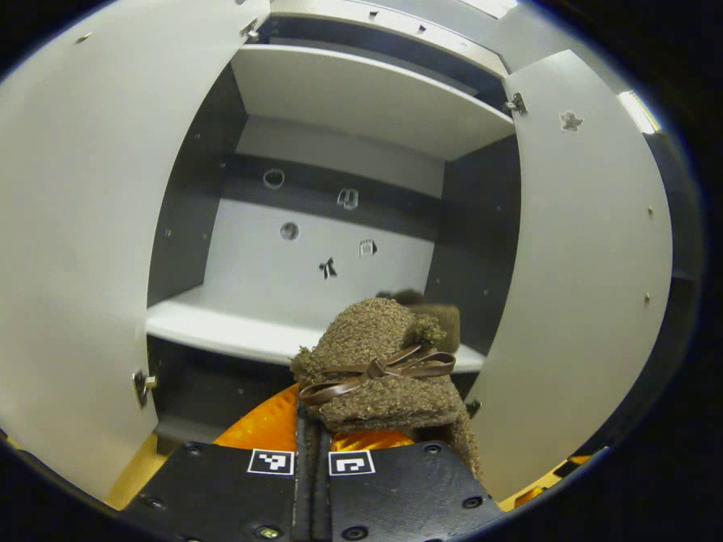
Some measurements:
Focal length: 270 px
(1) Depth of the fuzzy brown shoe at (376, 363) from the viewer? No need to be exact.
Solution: 10 centimeters
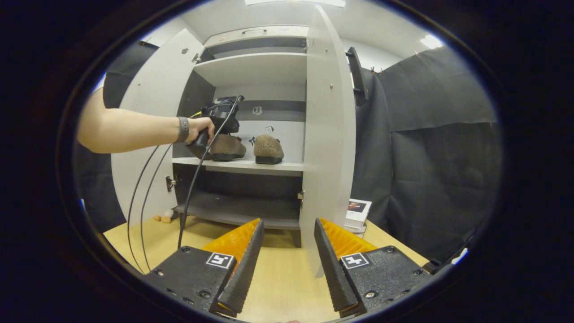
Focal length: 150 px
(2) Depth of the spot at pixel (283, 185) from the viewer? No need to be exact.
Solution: 64 centimeters
